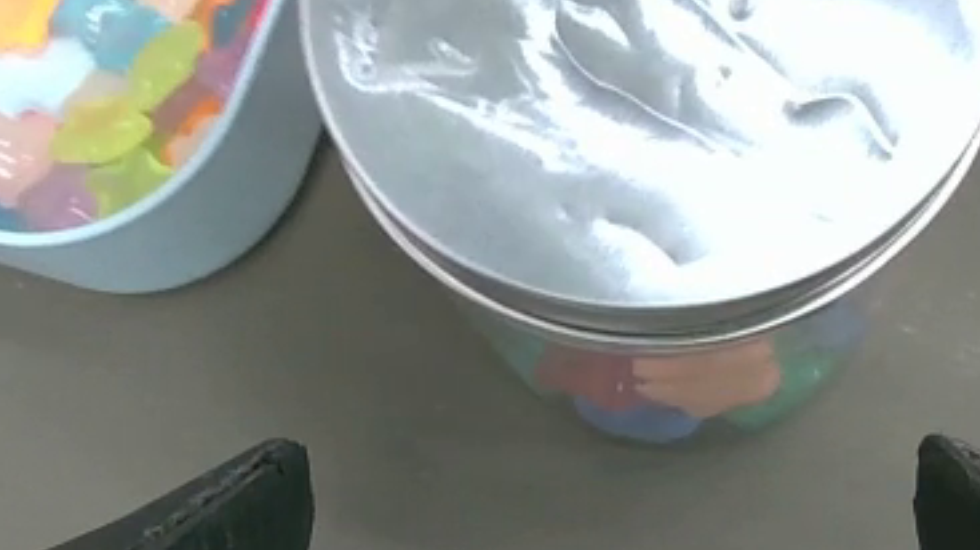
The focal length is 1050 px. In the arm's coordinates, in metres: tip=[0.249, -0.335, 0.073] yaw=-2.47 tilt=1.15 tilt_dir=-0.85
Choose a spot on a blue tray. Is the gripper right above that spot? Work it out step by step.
Blue tray: at (188, 238)
Going straight down, the gripper lands at: (643, 514)
Offset right in the picture ≈ -0.085 m
Offset up in the picture ≈ 0.050 m
Picture right, in the arm's axes = (cos(yaw), sin(yaw)) = (cos(-2.47), sin(-2.47)) = (-0.783, -0.622)
Picture up, in the arm's axes = (-sin(yaw), cos(yaw)) = (0.622, -0.783)
Move = offset right × picture right + offset up × picture up = -0.085 × (-0.783, -0.622) + 0.050 × (0.622, -0.783) = (0.098, 0.014) m
New position = tip + move = (0.249, -0.335) + (0.098, 0.014) = (0.347, -0.321) m
Length of the move = √(0.098² + 0.014²) = 0.099 m
Lined up (within 0.02 m)? 0.099 ≥ 0.02, so no
